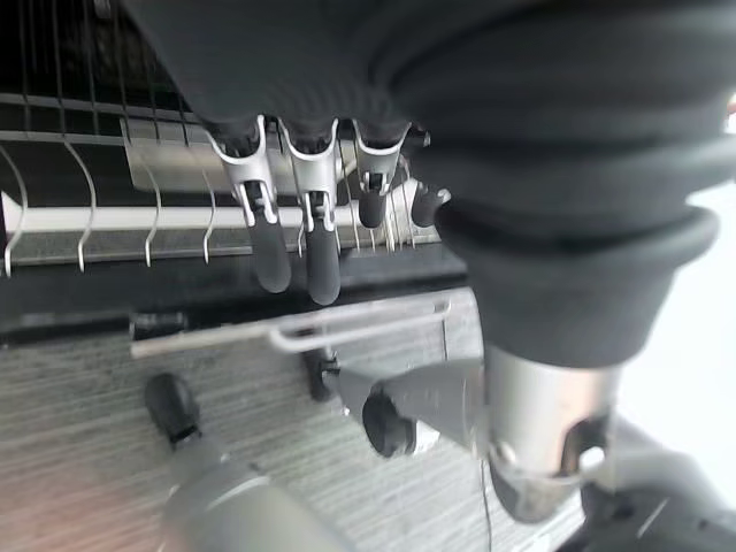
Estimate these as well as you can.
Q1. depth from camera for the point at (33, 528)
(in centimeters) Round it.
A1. 56 cm

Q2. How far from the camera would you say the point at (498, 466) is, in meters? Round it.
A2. 0.08 m

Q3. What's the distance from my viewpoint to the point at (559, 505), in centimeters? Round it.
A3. 9 cm

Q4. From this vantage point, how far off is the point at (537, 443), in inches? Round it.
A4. 3 in

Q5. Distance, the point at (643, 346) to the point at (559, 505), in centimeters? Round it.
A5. 5 cm

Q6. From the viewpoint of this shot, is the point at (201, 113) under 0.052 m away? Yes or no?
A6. no

